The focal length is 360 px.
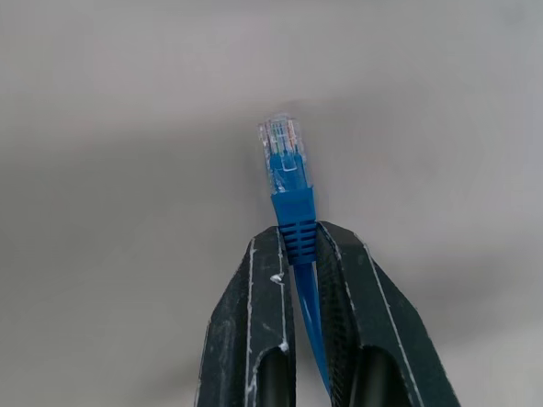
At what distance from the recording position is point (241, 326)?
63mm

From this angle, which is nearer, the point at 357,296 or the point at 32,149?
the point at 357,296

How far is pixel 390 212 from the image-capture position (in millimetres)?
111

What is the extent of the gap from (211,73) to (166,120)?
20 mm

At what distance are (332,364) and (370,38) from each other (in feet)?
0.321

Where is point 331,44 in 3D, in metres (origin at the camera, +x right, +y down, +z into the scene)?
(0.019, -0.051, 0.114)

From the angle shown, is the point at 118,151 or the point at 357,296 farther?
the point at 118,151

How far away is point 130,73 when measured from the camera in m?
0.105

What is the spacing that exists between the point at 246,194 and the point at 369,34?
6.6cm

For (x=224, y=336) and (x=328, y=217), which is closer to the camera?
(x=224, y=336)

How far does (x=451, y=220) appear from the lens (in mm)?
113

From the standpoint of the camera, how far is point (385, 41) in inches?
4.58

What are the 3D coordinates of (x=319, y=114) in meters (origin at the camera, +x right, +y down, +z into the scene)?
(0.015, -0.027, 0.111)

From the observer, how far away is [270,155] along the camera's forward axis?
103 mm

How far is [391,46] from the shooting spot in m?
0.116

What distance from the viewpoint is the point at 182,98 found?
107mm

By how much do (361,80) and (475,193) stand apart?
5.1 centimetres

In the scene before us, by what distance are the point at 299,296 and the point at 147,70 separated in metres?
0.079

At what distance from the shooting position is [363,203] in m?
0.110

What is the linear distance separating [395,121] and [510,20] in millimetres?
56

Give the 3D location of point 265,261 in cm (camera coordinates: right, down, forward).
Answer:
(-0.1, 1.2, 7.6)
